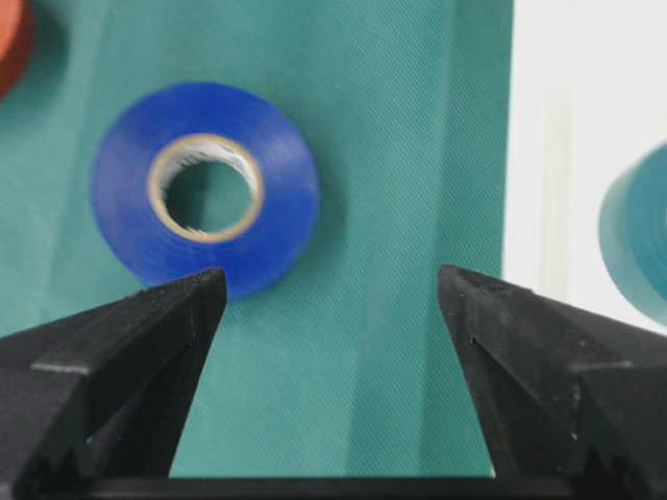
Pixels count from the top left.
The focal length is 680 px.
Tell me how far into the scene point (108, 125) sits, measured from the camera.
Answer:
Approx. 24.1 cm.
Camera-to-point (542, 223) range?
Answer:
Approx. 25.7 cm.
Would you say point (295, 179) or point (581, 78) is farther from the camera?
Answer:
Point (581, 78).
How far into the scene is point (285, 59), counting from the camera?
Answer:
Approx. 25.6 cm.
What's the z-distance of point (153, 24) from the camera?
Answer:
Approx. 25.1 cm.
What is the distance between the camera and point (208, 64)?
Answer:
Approx. 25.1 cm.
